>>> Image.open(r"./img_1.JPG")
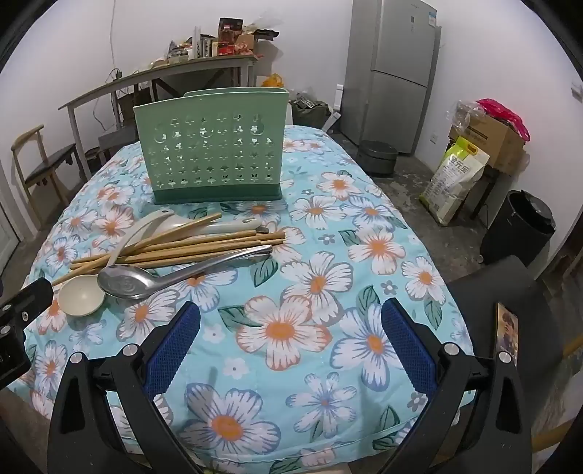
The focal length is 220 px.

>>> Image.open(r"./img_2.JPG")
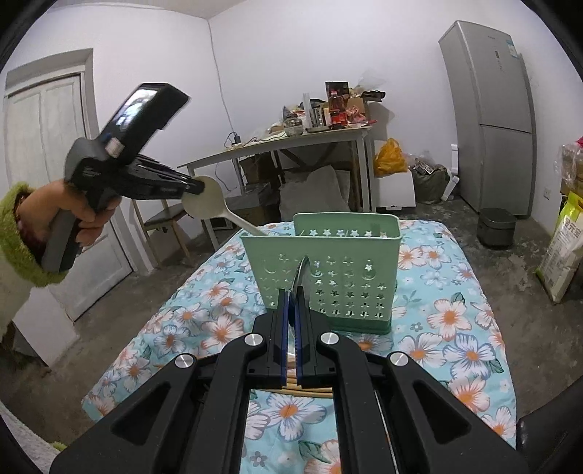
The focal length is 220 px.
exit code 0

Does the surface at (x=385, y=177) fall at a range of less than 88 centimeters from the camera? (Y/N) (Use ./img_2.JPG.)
N
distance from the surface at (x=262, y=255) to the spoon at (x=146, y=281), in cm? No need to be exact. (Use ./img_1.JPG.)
12 centimeters
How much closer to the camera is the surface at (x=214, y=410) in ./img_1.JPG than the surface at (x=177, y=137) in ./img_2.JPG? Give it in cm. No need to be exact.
170 centimeters
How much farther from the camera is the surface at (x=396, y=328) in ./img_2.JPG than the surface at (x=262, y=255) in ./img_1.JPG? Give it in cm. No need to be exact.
3 centimeters
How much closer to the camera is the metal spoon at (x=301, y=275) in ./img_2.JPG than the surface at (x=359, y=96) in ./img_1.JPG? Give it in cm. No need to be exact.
149 centimeters
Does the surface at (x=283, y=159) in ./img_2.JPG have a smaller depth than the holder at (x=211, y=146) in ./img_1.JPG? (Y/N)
N
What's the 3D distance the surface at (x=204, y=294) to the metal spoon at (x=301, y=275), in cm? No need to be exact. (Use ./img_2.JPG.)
32 centimeters
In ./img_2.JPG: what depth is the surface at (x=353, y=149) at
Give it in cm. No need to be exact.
161 centimeters
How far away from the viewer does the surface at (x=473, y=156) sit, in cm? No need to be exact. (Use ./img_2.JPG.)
129 centimeters
